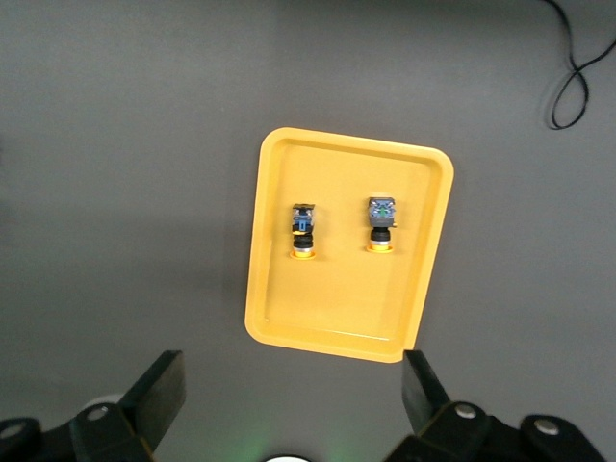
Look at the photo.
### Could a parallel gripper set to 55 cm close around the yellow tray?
yep

